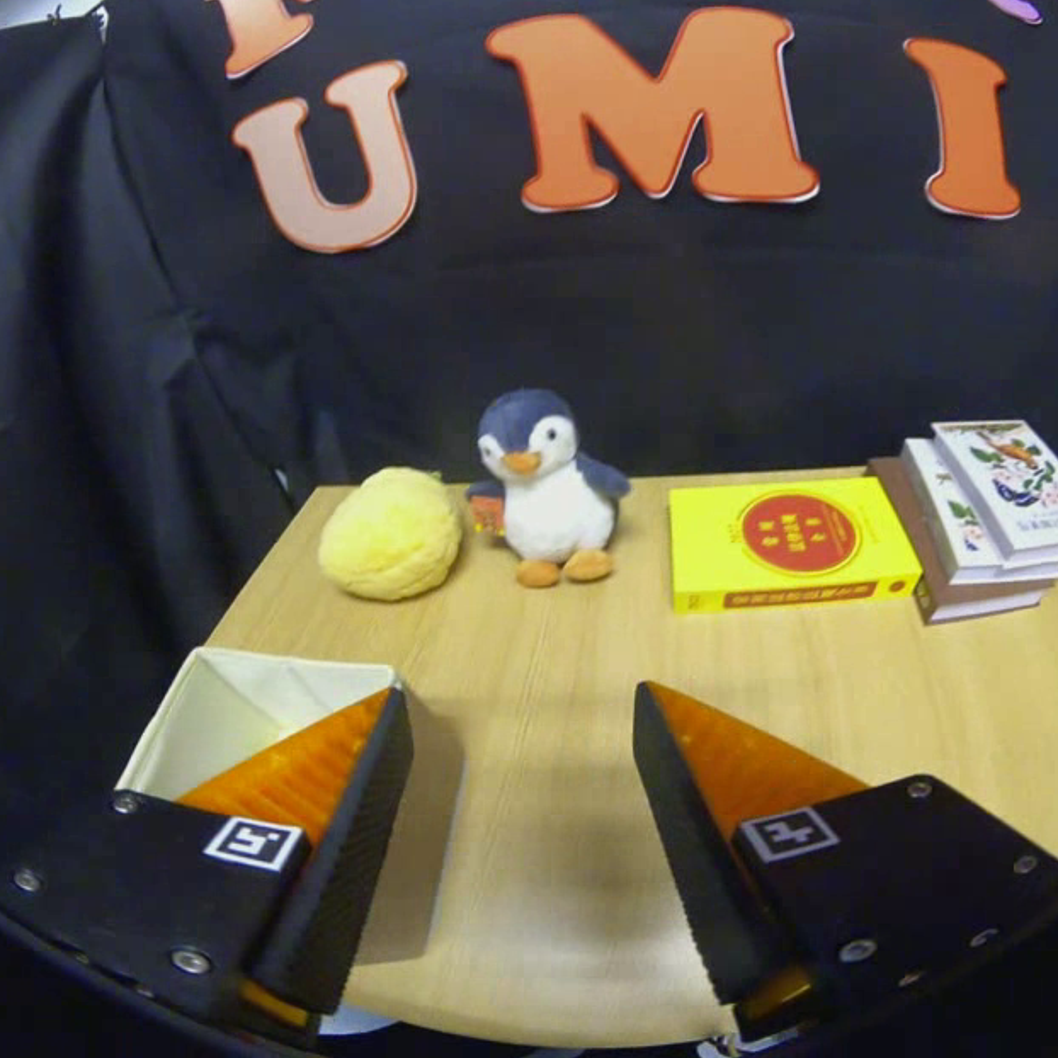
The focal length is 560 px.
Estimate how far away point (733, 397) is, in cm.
70.0
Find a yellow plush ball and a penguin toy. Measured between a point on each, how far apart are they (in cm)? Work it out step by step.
Yellow plush ball: pixel (390, 534), depth ~ 56.1 cm
Penguin toy: pixel (545, 490), depth ~ 56.2 cm
Difference in the image plane ~ 16.7 cm
Depth difference = 56.2 - 56.1 = 0.1 cm
Straight-line distance = sqrt(difference in the image plane**2 + depth difference**2) = sqrt(16.7**2 + 0.1**2) = 16.7 cm
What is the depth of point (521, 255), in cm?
67.7
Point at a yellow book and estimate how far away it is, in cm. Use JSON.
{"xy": [788, 543], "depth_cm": 51.6}
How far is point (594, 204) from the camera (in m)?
0.60
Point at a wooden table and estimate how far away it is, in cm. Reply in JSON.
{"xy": [584, 790], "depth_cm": 37.0}
